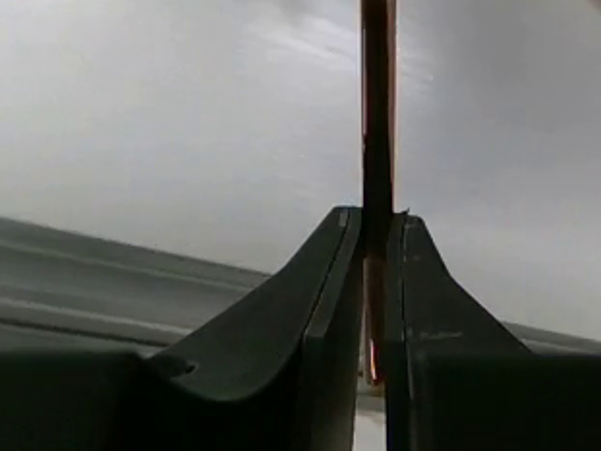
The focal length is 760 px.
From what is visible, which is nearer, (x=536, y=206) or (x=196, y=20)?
(x=196, y=20)

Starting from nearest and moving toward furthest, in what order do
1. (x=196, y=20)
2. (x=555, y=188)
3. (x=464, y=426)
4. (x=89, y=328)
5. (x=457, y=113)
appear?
(x=464, y=426) → (x=196, y=20) → (x=457, y=113) → (x=555, y=188) → (x=89, y=328)

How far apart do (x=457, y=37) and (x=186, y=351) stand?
0.174 metres

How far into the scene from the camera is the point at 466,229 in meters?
0.288

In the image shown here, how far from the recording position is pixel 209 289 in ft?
0.963

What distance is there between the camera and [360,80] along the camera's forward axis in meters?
0.222

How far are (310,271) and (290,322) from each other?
1.9cm

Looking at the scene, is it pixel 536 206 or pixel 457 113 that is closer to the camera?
pixel 457 113

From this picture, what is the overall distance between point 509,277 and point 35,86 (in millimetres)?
193

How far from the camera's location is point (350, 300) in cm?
12.3

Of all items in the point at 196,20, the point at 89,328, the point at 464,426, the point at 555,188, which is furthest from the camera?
the point at 89,328

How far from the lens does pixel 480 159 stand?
26.5 centimetres

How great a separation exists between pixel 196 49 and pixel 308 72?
0.034m

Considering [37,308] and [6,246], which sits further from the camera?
[37,308]

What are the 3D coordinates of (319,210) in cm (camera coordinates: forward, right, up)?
(27.3, 0.7, 0.6)

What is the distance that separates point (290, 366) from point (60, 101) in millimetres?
177

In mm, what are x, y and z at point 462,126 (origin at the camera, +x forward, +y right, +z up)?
(255, 56, 34)

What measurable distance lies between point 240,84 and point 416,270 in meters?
0.140

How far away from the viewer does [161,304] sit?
0.296m

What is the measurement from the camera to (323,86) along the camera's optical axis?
9.35 inches

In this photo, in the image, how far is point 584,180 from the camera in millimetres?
279

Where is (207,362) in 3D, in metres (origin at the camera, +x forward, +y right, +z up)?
(0.079, -0.009, -0.013)

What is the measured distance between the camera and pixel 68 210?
26.0cm
